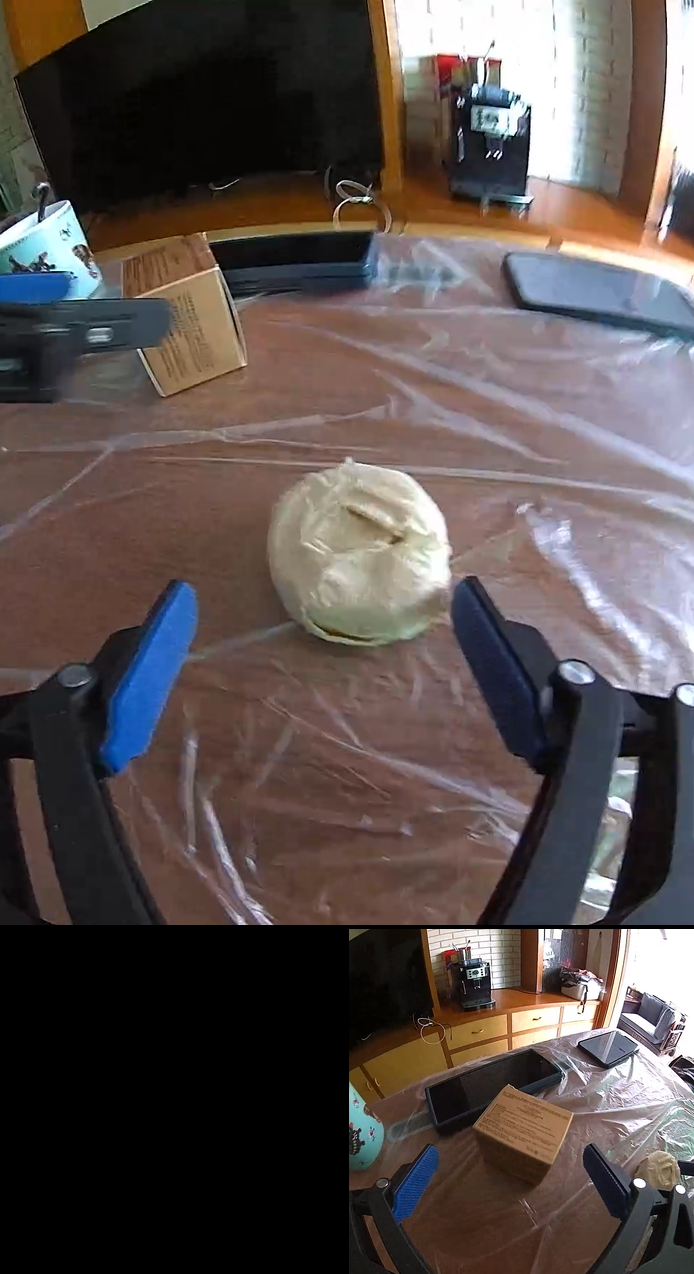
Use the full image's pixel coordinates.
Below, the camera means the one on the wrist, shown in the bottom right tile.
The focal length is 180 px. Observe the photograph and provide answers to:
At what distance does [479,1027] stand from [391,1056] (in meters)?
0.597

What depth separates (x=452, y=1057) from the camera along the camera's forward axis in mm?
1094

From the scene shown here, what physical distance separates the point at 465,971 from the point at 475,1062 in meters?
0.993

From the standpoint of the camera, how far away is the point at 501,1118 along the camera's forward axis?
0.115m

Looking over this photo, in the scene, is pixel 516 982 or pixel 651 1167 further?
pixel 516 982

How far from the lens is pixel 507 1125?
11.2 cm

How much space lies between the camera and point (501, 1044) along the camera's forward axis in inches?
48.33

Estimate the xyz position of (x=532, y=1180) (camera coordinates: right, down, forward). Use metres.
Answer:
(0.009, 0.063, 0.129)

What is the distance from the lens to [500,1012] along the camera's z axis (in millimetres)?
1029

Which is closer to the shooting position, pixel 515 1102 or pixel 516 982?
pixel 515 1102

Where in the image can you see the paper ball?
(657,1169)

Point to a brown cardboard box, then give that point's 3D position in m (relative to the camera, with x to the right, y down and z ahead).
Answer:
(523, 1129), at (0.001, 0.018, 0.110)

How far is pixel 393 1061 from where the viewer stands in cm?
85.5

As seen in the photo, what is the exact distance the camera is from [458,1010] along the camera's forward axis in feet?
3.376

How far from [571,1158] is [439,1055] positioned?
1.097 metres

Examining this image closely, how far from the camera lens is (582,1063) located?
243 millimetres

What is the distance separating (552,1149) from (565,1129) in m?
0.017

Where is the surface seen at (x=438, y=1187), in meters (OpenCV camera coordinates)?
(-0.073, 0.077, 0.130)

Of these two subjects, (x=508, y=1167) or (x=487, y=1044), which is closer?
(x=508, y=1167)
